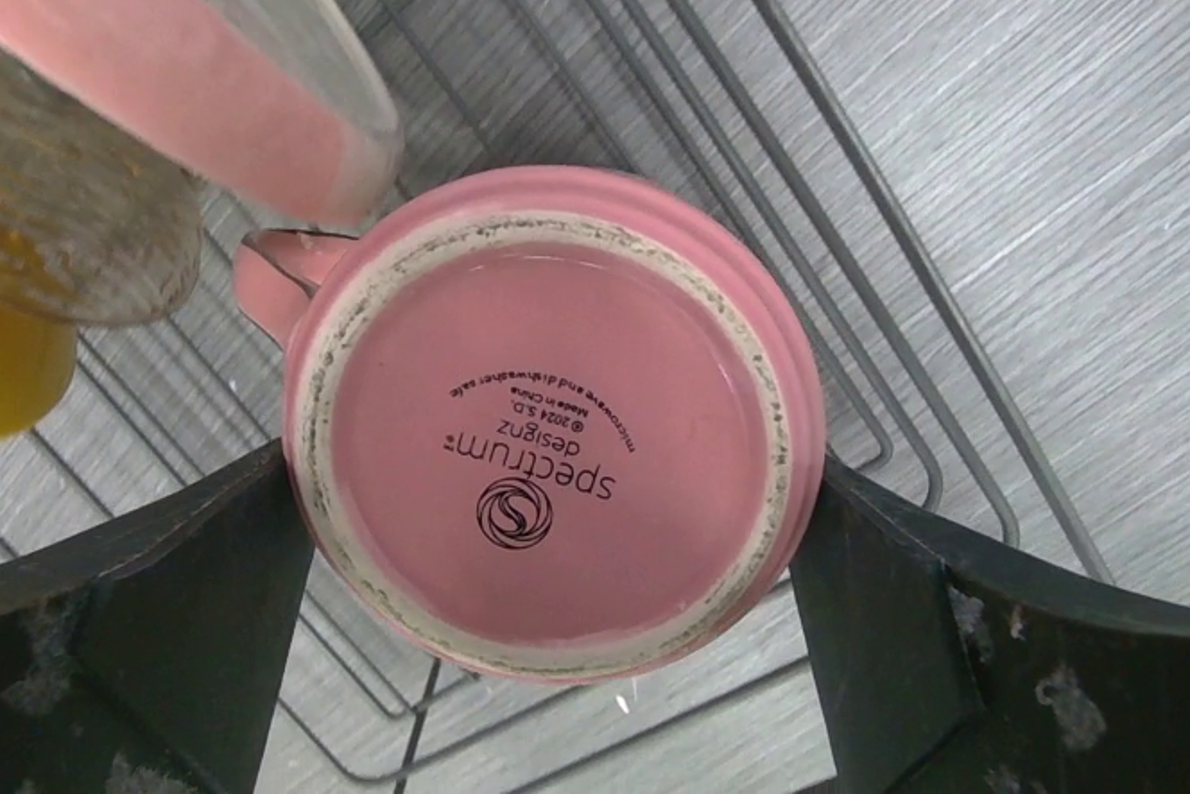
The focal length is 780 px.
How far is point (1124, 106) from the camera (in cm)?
21.7
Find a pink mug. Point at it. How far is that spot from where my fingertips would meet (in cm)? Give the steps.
Where the fingertips would meet: at (547, 454), depth ~ 14.9 cm
Pink mug: at (556, 434), depth ~ 12.0 cm
Ahead = object depth - fingertip depth = 12.0 - 14.9 = -2.9 cm
Right of the fingertips ~ 0.2 cm
Down from the fingertips ~ -0.6 cm
Total distance = sqrt(ahead**2 + right**2 + down**2) = sqrt((-2.9)**2 + 0.2**2 + (-0.6)**2) = 3.0 cm
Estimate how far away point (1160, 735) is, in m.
0.056
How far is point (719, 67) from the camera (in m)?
0.228
